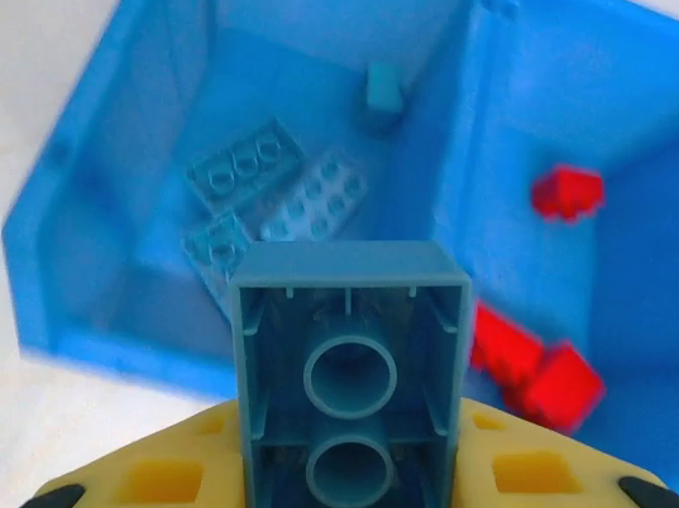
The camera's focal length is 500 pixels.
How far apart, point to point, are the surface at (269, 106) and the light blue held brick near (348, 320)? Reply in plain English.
Roughly 0.260 metres.
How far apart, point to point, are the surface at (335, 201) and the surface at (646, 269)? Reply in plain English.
Roughly 0.182 metres.
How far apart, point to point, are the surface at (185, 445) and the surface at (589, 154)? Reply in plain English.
Roughly 0.351 metres.
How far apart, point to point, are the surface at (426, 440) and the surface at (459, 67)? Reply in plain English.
Roughly 0.184 metres.
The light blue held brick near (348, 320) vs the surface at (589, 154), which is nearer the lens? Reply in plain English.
It looks like the light blue held brick near (348, 320) is nearer.
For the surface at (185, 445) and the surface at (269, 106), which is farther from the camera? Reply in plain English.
The surface at (269, 106) lies farther out.
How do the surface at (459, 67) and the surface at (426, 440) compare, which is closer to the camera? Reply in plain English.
The surface at (426, 440).
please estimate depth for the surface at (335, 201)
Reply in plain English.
Its depth is about 0.283 metres.
